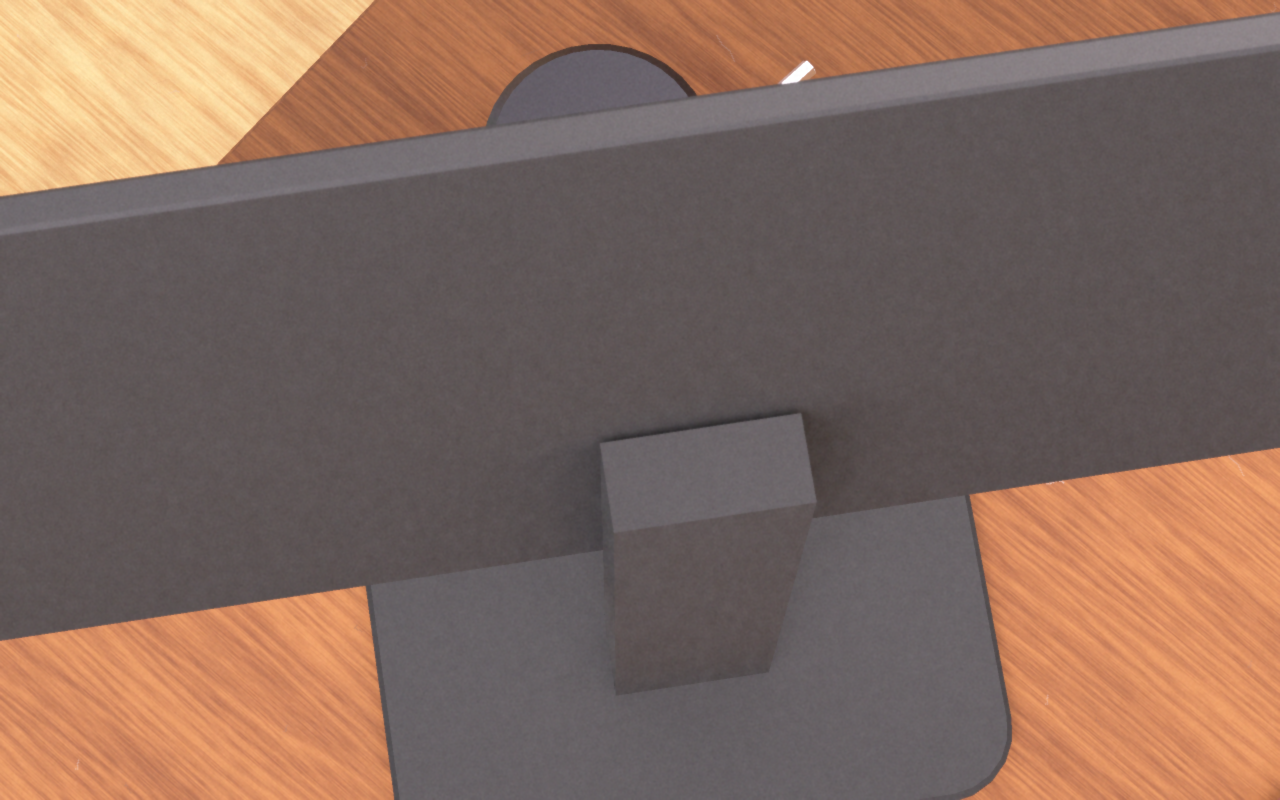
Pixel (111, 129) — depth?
~204.9 centimetres
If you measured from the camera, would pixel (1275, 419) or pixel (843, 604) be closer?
pixel (1275, 419)
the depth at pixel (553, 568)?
~107.4 centimetres
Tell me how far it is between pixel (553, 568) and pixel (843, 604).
~10.4 centimetres
